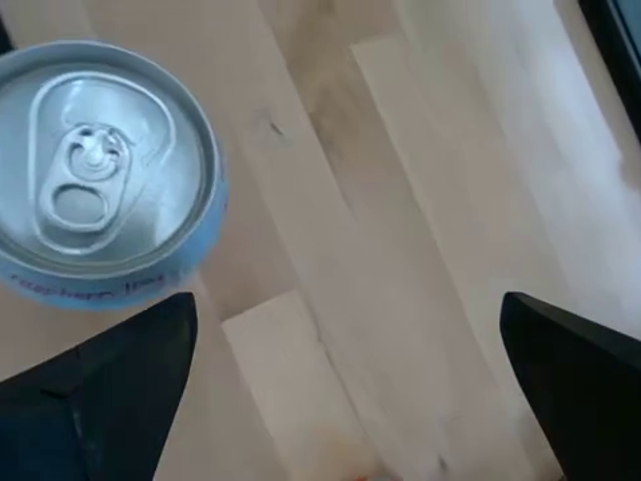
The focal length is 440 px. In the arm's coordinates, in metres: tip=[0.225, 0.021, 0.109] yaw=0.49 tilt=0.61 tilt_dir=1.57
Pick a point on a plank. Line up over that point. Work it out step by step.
Plank: at (310, 420)
Spot straight below the gripper: (261, 312)
Error right in the picture ≈ 0.028 m
Error up in the picture ≈ -0.056 m
Picture right, in the arm's axes = (cos(yaw), sin(yaw)) = (cos(0.49), sin(0.49)) = (0.882, 0.471)
Picture up, in the arm's axes = (-sin(yaw), cos(yaw)) = (-0.471, 0.882)
Move = error right · picture right + error up · picture up = 0.028 · (0.882, 0.471) + (-0.056) · (-0.471, 0.882) = (0.051, -0.036) m
New position = tip + move = (0.225, 0.021) + (0.051, -0.036) = (0.276, -0.015) m
Distance to move = √(0.051² + (-0.036)²) = 0.062 m
Already lined up (within 0.02 m)? 0.062 ≥ 0.02, so no
